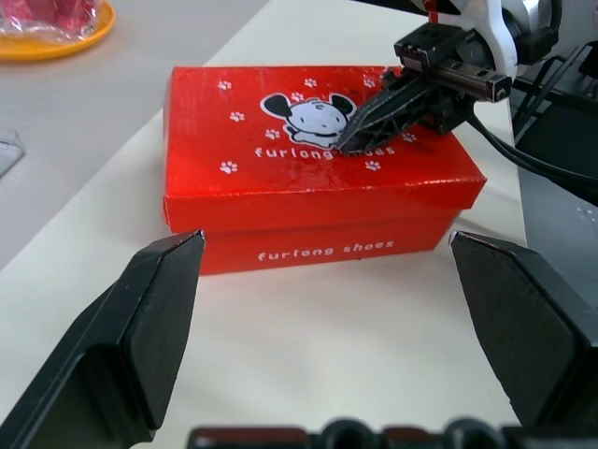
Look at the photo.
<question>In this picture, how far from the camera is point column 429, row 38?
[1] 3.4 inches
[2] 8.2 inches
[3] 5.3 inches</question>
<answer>2</answer>
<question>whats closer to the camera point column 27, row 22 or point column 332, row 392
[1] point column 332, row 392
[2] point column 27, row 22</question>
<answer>1</answer>
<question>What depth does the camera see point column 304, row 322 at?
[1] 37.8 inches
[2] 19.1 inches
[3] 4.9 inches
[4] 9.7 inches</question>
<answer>4</answer>
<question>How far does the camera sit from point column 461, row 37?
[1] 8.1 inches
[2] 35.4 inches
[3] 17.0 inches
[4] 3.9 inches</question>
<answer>1</answer>
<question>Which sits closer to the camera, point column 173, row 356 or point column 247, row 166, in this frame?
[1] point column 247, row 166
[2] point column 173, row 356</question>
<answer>2</answer>
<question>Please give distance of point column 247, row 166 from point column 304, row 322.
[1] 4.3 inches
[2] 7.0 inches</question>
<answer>1</answer>
